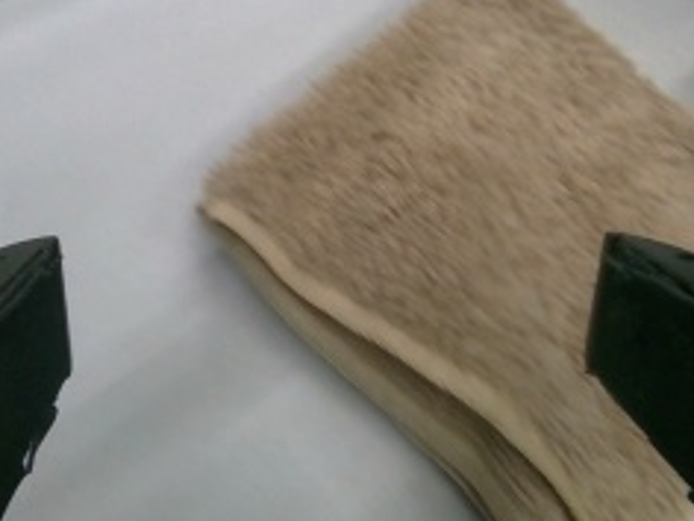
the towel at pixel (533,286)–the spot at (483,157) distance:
3.5 cm
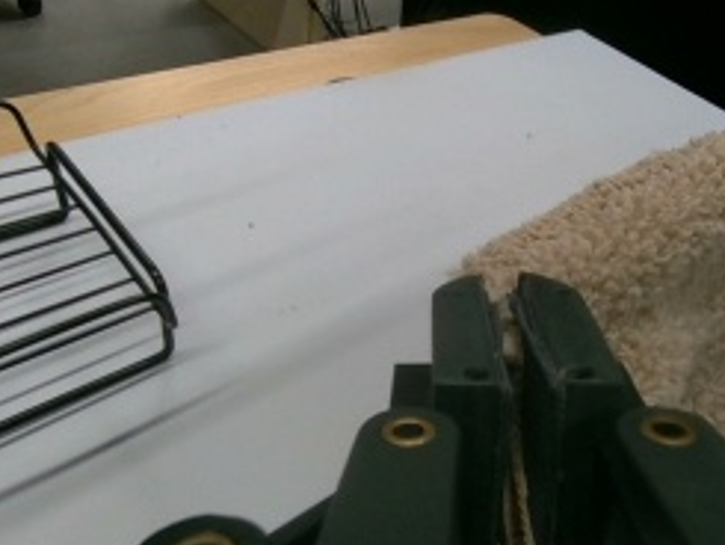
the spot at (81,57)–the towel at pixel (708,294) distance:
182.3 cm
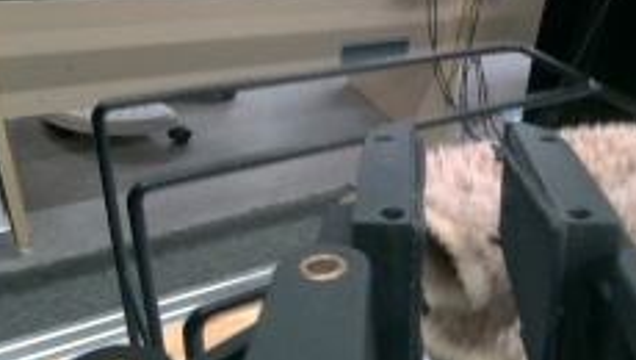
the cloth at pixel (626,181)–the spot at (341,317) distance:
13.6 cm
